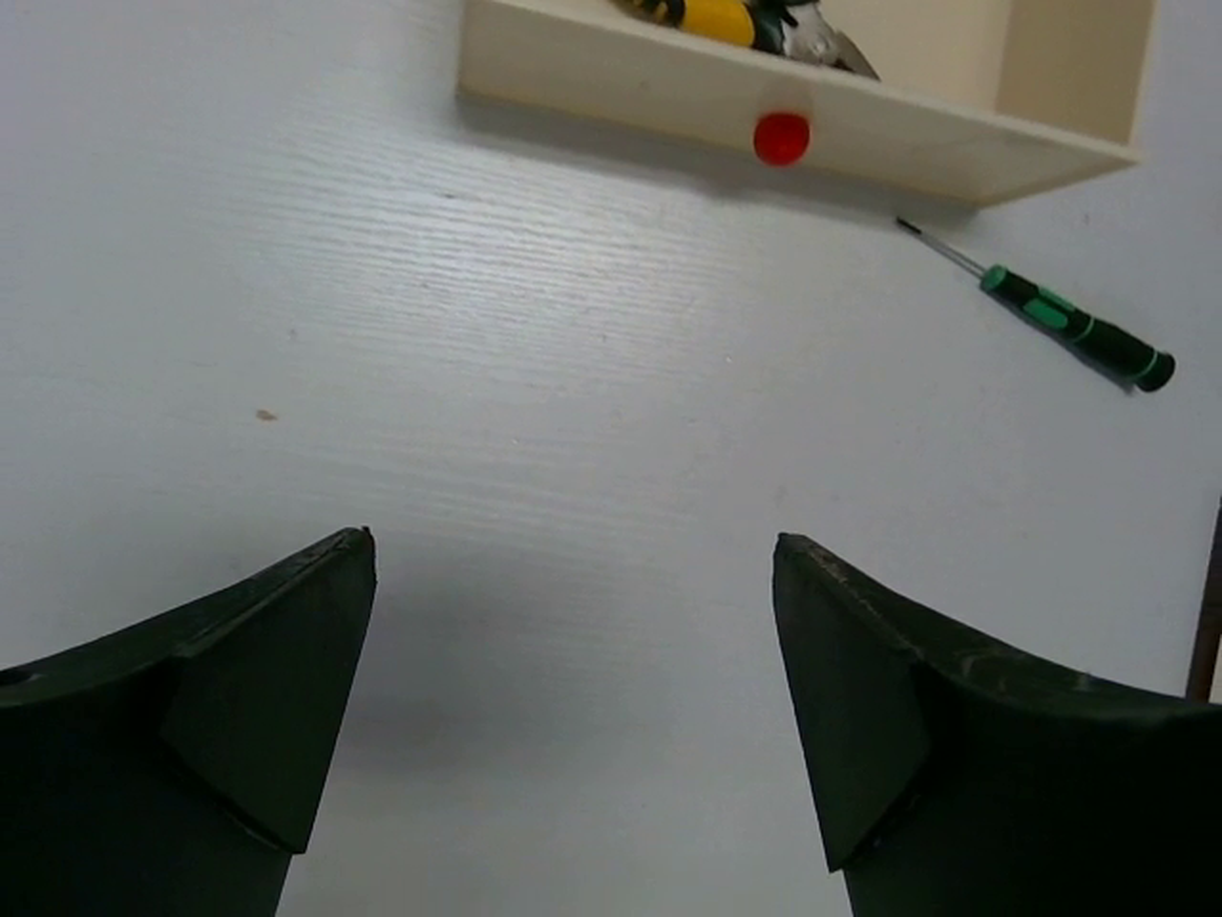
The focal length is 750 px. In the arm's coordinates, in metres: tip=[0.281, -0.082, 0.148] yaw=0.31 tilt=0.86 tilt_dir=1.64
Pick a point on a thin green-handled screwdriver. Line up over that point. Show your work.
Thin green-handled screwdriver: pixel (1070, 329)
Where the gripper would land: (488, 489)
Offset right in the picture ≈ 0.248 m
Offset up in the picture ≈ 0.066 m
Picture right, in the arm's axes = (cos(yaw), sin(yaw)) = (cos(0.31), sin(0.31)) = (0.952, 0.305)
Picture up, in the arm's axes = (-sin(yaw), cos(yaw)) = (-0.305, 0.952)
Move = offset right × picture right + offset up × picture up = 0.248 × (0.952, 0.305) + 0.066 × (-0.305, 0.952) = (0.216, 0.138) m
Target = tip + move = (0.281, -0.082) + (0.216, 0.138) = (0.497, 0.056) m
Length of the move = √(0.216² + 0.138²) = 0.256 m
Lined up before moving (within 0.02 m)? 0.256 ≥ 0.02, so no
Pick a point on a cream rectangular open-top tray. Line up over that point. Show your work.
Cream rectangular open-top tray: pixel (631, 86)
Where the gripper would land: (488, 489)
Offset right in the picture ≈ 0.041 m
Offset up in the picture ≈ 0.134 m
Picture right, in the arm's axes = (cos(yaw), sin(yaw)) = (cos(0.31), sin(0.31)) = (0.952, 0.305)
Picture up, in the arm's axes = (-sin(yaw), cos(yaw)) = (-0.305, 0.952)
Move = offset right × picture right + offset up × picture up = 0.041 × (0.952, 0.305) + 0.134 × (-0.305, 0.952) = (-0.002, 0.140) m
Target = tip + move = (0.281, -0.082) + (-0.002, 0.140) = (0.279, 0.058) m
Length of the move = √((-0.002)² + 0.140²) = 0.140 m
Lined up before moving (within 0.02 m)? 0.140 ≥ 0.02, so no
